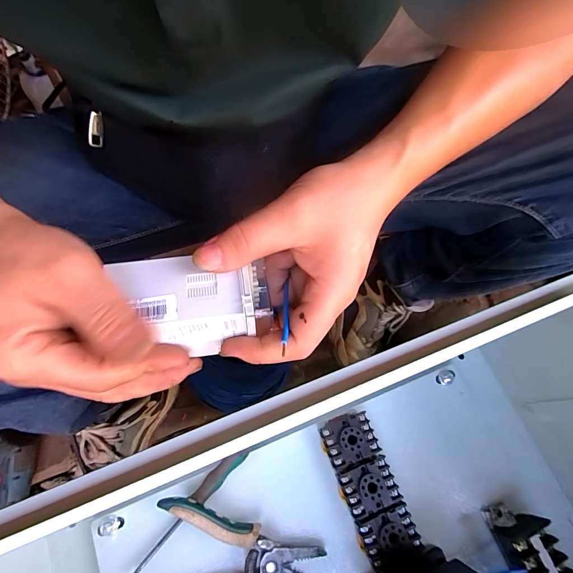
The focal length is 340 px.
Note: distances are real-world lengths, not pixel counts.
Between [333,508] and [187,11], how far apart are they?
15.75 inches

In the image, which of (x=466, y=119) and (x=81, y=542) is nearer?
(x=466, y=119)

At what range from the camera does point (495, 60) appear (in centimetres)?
21.8

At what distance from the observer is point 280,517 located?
1.042 ft

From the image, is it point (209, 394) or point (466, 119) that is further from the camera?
point (209, 394)

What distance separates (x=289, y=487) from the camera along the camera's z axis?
1.081 ft

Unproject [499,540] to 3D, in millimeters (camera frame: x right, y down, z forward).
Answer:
(202, 243, 309)

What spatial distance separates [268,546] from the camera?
0.295 metres

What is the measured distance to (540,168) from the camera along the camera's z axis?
0.255 metres

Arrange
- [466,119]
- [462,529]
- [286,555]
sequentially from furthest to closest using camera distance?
[462,529] > [286,555] > [466,119]

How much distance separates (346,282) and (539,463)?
0.349 meters

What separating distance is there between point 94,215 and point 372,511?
38.0 centimetres

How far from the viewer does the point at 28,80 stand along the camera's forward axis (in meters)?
0.612

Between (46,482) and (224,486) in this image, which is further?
(46,482)

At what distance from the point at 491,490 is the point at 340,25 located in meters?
0.421

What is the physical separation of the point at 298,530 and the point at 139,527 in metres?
0.152

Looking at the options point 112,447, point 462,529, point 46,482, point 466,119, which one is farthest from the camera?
point 46,482

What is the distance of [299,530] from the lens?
313mm

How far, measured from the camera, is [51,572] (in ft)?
0.957

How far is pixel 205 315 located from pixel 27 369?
0.084 m

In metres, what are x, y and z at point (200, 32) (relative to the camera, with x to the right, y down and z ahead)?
(-0.049, -0.143, 0.204)

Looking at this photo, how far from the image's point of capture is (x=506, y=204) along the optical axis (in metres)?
0.276

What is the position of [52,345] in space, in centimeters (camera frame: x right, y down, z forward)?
(-11.1, 2.9, 16.0)
